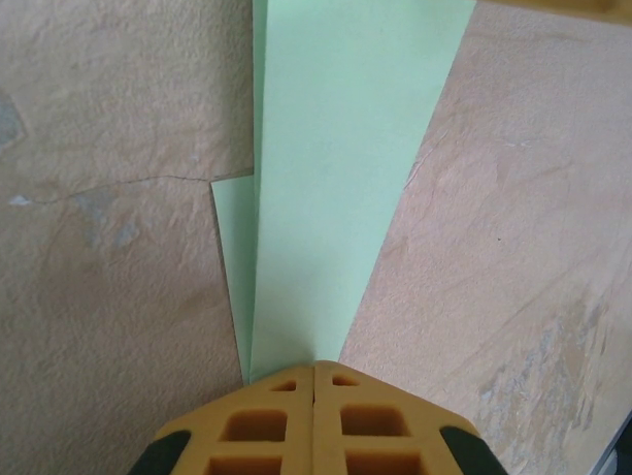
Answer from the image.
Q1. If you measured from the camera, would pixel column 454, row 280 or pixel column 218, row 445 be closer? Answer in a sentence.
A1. In the comparison between pixel column 454, row 280 and pixel column 218, row 445, the closer to the camera is pixel column 218, row 445.

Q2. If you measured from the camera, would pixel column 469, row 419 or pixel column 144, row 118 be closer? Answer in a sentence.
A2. In the comparison between pixel column 469, row 419 and pixel column 144, row 118, the closer to the camera is pixel column 144, row 118.

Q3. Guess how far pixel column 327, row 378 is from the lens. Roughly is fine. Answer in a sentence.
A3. The z-distance from the camera to pixel column 327, row 378 is 8cm.

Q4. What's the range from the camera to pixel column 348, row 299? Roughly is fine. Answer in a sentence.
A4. Measured from the camera, pixel column 348, row 299 is 10cm away.

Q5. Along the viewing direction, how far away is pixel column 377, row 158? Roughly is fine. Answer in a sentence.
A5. The camera is separated from pixel column 377, row 158 by 9cm.

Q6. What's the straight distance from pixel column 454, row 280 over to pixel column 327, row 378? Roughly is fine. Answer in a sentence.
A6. Measured in 3D, the distance from pixel column 454, row 280 to pixel column 327, row 378 is 6cm.

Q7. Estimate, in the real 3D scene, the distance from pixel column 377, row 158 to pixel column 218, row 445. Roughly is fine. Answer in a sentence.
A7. The segment joining pixel column 377, row 158 and pixel column 218, row 445 has a length of 6cm.

